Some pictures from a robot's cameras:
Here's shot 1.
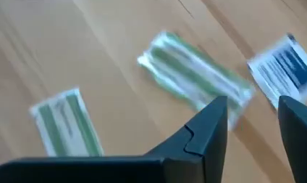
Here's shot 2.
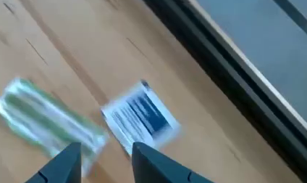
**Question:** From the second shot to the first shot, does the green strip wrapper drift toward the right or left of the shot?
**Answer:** right

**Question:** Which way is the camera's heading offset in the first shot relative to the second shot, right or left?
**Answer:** left

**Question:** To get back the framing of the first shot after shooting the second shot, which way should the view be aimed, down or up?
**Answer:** down

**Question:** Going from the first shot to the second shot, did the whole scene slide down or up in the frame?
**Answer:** down

